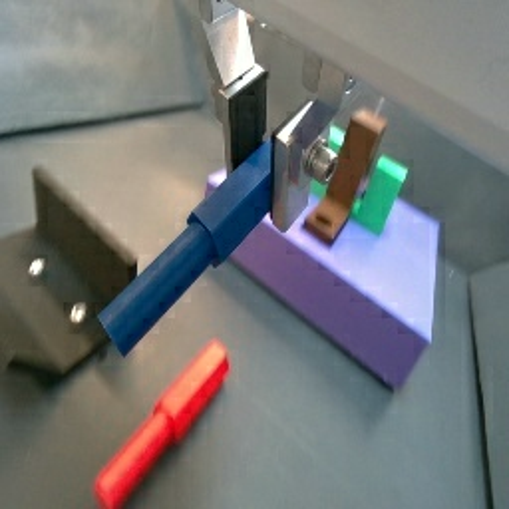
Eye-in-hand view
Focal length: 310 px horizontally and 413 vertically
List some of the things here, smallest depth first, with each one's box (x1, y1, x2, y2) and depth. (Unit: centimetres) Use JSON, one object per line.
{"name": "red plastic peg", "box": [95, 340, 229, 509], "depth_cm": 19.6}
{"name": "black metal bracket", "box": [0, 169, 137, 376], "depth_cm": 24.5}
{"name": "purple box", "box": [231, 197, 439, 388], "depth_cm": 26.5}
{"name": "brown L-shaped block", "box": [304, 109, 386, 245], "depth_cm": 30.8}
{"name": "green plastic block", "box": [310, 125, 408, 235], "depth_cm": 33.8}

